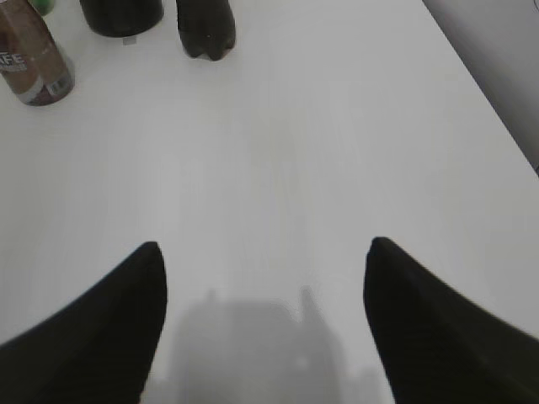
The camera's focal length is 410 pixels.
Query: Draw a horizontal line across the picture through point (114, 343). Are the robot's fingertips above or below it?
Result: above
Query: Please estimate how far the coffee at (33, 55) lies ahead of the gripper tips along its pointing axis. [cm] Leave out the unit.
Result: 26.3
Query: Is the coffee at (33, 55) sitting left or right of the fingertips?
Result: left
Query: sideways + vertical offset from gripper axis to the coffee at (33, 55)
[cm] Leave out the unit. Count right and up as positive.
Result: -18.7, 3.0
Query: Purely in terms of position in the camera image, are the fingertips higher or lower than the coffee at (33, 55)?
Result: lower
